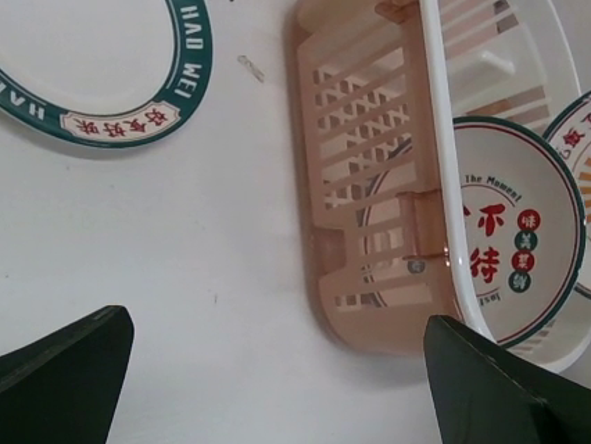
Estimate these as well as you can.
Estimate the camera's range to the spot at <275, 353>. Maybe 17.3 in.
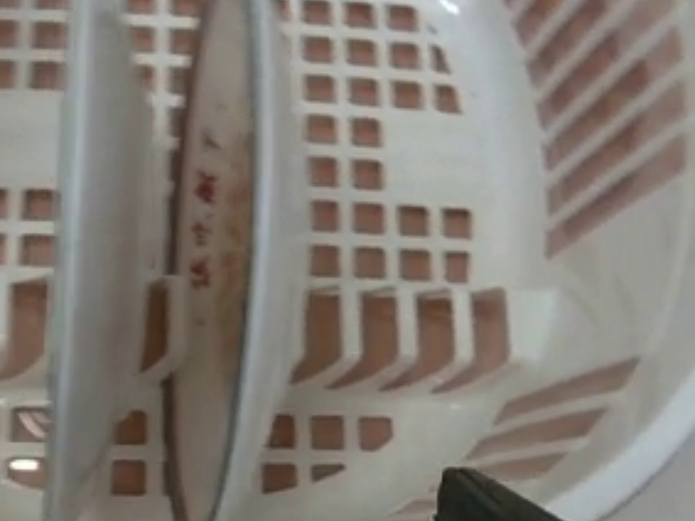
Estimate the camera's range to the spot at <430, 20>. Maybe 20.1 in.
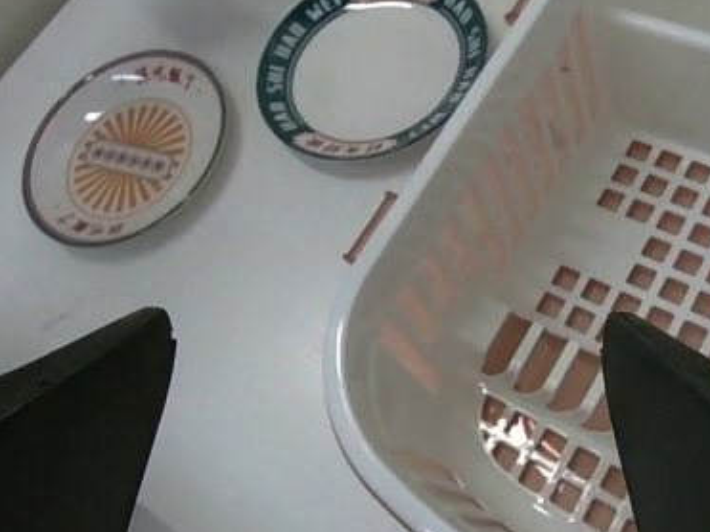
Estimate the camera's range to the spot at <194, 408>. Maybe 22.0 in.
